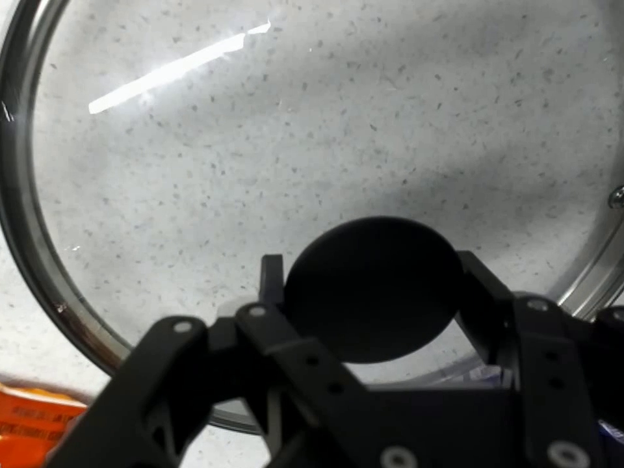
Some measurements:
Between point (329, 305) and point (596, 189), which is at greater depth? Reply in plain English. It's point (596, 189).
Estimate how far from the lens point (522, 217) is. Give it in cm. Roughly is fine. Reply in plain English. Its depth is about 24 centimeters.
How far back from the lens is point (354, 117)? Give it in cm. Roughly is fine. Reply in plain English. Roughly 21 centimeters from the viewpoint.
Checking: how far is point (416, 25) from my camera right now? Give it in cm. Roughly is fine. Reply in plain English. Depth: 19 centimeters.
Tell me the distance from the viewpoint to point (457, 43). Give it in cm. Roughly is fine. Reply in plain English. That's 19 centimeters.
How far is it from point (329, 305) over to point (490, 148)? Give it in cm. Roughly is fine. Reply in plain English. They're about 12 centimeters apart.
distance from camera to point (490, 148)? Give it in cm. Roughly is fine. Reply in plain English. Close to 22 centimeters.
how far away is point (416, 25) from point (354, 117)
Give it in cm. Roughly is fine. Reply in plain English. Around 4 centimeters, point to point.
